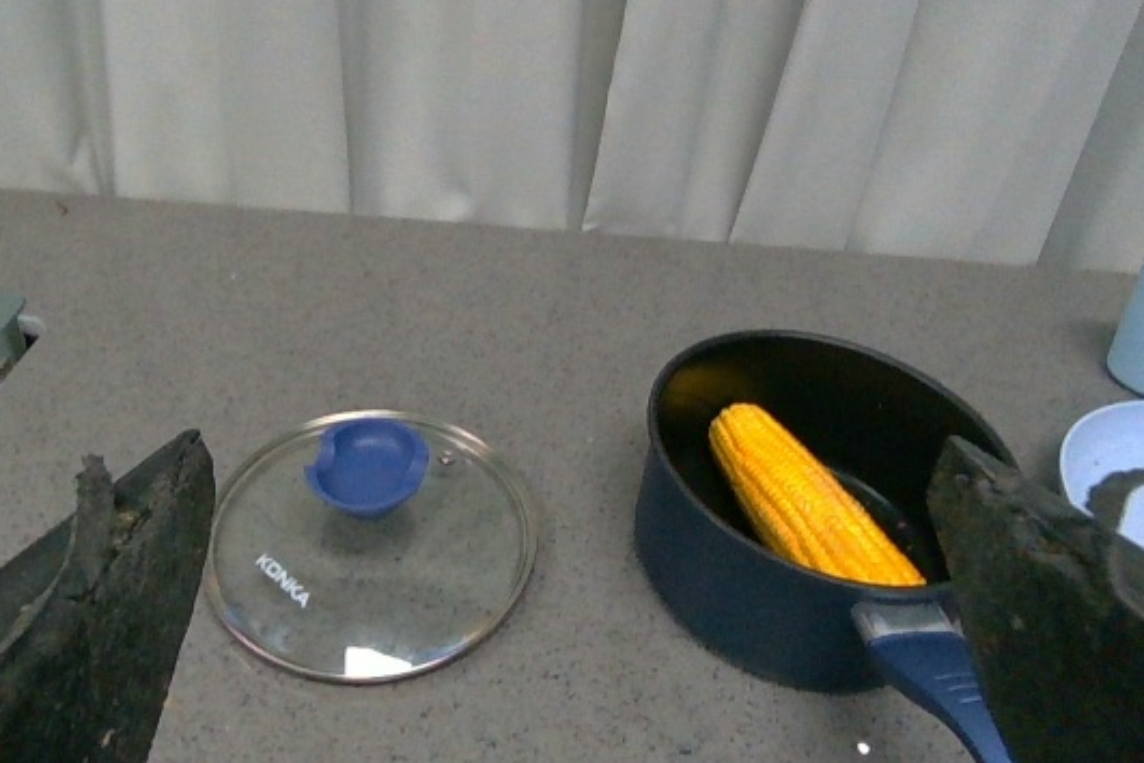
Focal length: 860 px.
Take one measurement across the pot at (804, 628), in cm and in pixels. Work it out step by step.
True size ≈ 16.4 cm
Edges: (794, 685), (947, 391)
Size in the image = √((947 − 794)² + (685 − 391)²) = 331 px
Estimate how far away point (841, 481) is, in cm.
48.2
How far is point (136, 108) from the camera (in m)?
0.699
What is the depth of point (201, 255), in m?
0.668
